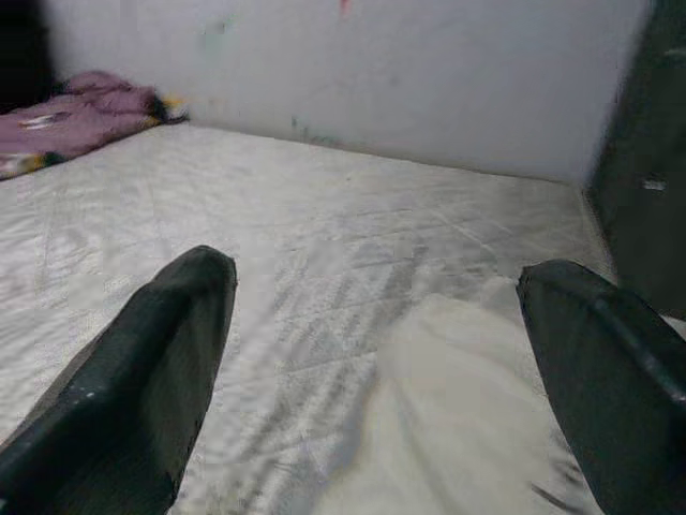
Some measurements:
From the viewpoint of this photo, the spot at pixel column 324, row 219 is 90.3 cm away.
From the viewpoint of this photo, the spot at pixel column 569, row 348 is 8.2 cm away.
From the viewpoint of this photo, the spot at pixel column 235, row 173 is 110.7 cm away.
